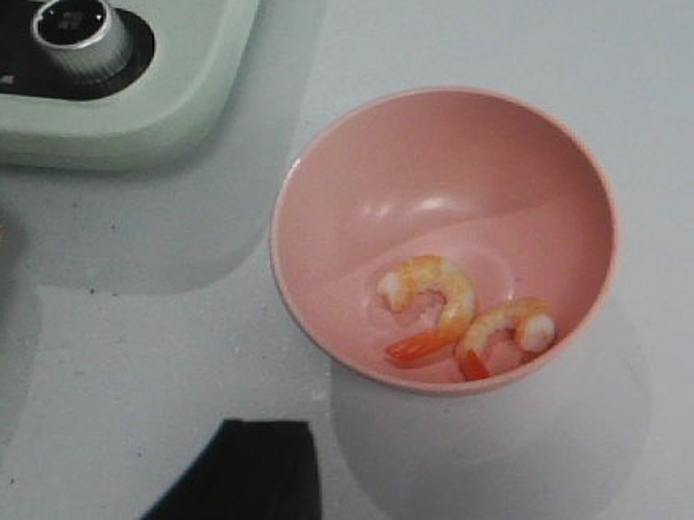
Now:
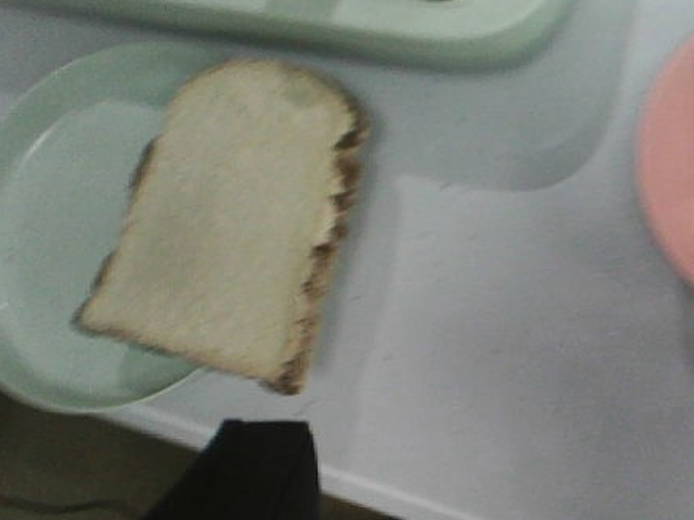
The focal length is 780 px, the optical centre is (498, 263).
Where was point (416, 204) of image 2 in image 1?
[62, 309]
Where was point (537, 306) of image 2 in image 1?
[191, 397]
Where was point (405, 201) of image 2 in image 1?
[49, 307]
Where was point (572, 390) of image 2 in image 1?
hidden
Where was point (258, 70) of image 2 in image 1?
out of view
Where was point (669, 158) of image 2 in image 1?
[306, 239]
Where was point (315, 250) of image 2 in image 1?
out of view
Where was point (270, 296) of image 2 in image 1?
out of view
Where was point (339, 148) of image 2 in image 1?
out of view
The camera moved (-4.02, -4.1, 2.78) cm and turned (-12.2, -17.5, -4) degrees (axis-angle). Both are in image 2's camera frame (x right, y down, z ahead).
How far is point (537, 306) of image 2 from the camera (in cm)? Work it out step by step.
In image 1: (191, 397)
Lens distortion: small
With the camera's turn undone = (191, 397) rotated by (12.2, 17.5, 4) degrees = (444, 213)
Shift in x = 444 − 537 = -93 px
Pixels from centre = 444 − 498 = -54 px
Depth = (focal length × move right − pixels from centre × move ahead) / shift = (780 × (-4.02) − (-54) × 2.78) / (-93) = (-3135.6 − (-150.12)) / (-93) = -2985.48 / (-93) = 32.1 cm
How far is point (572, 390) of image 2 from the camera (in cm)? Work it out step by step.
In image 1: hidden, so can't triangulate
Depth ≈ 31.7 cm
